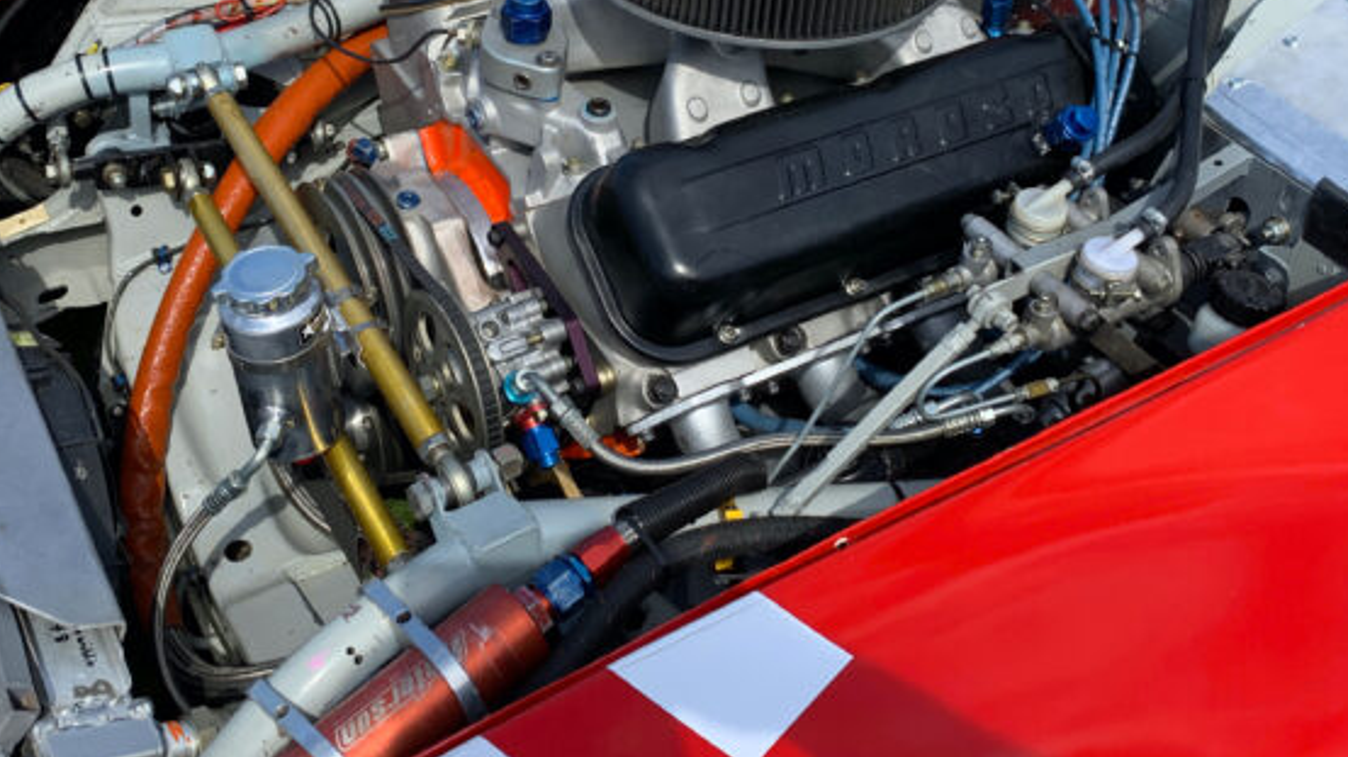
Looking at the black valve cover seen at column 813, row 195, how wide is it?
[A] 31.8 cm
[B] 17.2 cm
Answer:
B
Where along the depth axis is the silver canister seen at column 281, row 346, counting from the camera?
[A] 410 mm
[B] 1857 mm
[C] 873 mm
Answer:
B
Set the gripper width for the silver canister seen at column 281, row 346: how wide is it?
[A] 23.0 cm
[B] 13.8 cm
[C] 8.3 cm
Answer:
C
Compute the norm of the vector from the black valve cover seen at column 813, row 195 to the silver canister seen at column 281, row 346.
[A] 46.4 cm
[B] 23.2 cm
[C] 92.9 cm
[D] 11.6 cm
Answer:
A
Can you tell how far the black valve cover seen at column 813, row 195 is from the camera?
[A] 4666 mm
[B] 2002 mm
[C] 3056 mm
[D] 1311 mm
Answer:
B
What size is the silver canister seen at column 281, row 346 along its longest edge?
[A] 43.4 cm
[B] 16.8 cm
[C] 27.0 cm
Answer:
B
